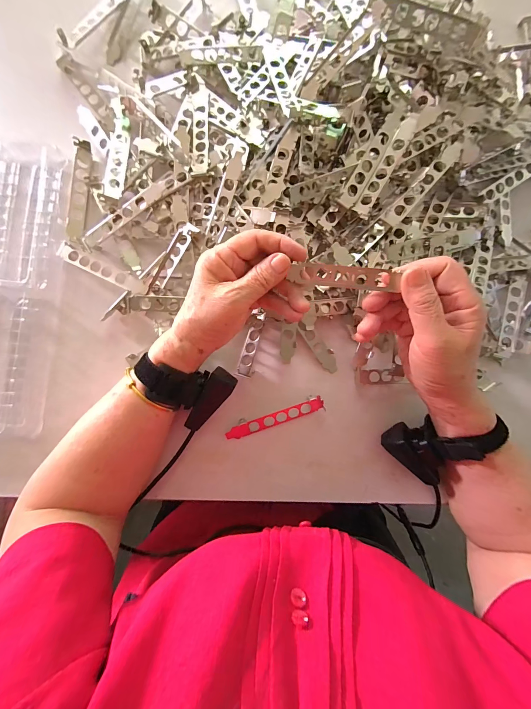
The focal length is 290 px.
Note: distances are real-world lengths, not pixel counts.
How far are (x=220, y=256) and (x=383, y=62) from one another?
304mm

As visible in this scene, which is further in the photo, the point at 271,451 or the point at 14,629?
the point at 271,451

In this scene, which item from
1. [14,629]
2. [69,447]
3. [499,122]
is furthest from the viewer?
[499,122]

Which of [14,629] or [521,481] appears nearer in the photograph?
[14,629]

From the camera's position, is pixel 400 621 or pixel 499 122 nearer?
pixel 400 621

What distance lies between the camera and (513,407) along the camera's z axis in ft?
1.19

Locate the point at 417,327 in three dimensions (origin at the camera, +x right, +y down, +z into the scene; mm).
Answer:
(127, -23, 241)

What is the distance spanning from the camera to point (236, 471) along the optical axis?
0.35 meters

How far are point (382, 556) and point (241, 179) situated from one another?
40.9cm

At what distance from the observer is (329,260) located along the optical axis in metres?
0.33

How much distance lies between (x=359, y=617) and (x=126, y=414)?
0.834ft

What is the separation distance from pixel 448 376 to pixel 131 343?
336mm

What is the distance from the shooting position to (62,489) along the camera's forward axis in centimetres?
26.2

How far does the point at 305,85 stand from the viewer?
32.6cm

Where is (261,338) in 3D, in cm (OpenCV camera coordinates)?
(-0.4, -2.0, 35.3)

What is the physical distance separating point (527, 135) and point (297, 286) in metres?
0.36

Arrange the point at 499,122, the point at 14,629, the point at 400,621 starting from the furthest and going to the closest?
the point at 499,122
the point at 400,621
the point at 14,629

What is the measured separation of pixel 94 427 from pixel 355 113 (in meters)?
0.43

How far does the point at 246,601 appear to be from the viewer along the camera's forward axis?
0.690ft

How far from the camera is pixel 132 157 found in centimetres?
35.1

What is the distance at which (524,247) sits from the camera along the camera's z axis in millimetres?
360

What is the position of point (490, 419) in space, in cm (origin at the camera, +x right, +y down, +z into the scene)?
(21.0, 6.1, 26.9)

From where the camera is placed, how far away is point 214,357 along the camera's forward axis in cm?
34.9
